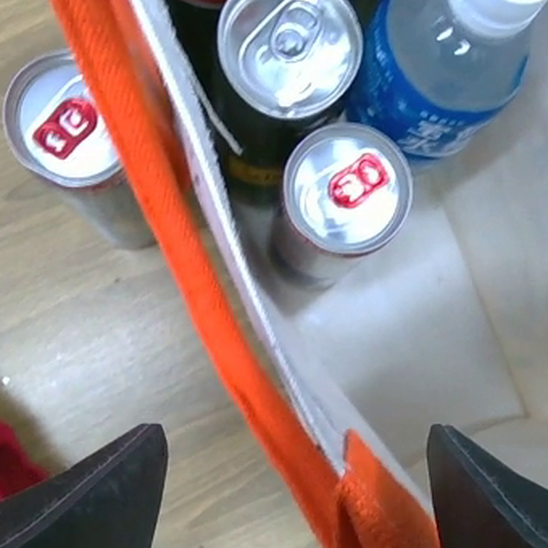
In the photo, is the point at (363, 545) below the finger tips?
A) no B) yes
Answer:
B
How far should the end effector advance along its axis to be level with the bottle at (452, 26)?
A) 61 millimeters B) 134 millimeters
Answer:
B
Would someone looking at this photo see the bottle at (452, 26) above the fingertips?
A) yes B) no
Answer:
A
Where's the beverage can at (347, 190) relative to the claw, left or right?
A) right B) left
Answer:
A
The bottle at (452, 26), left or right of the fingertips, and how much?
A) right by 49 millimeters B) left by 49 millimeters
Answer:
A
